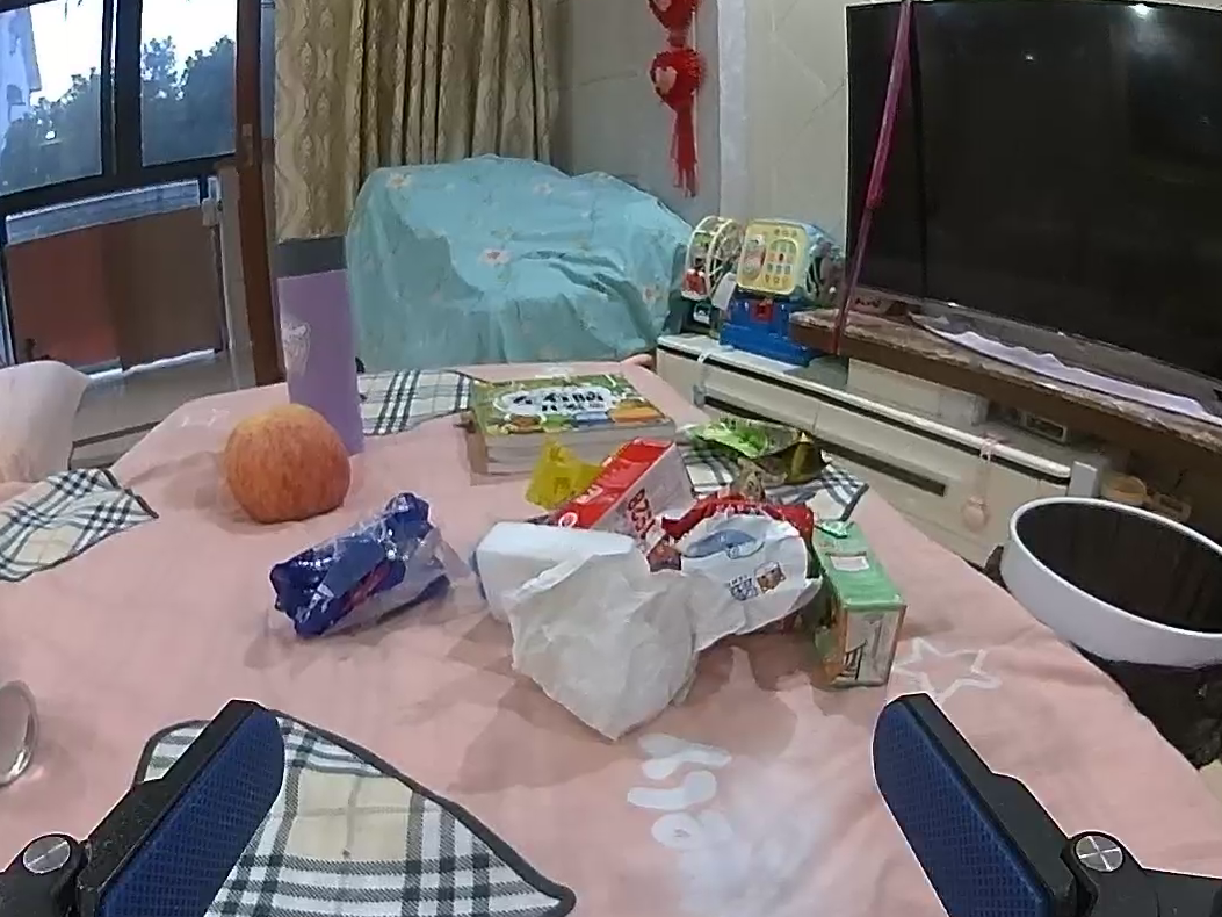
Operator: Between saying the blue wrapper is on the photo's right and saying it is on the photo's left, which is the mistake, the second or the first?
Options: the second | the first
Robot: the first
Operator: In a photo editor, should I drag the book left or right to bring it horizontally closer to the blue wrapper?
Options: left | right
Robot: left
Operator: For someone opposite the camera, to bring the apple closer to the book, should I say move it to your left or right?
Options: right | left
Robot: left
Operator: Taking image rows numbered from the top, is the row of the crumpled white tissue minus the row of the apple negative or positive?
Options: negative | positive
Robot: positive
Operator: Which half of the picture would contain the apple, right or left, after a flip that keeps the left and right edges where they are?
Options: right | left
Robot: left
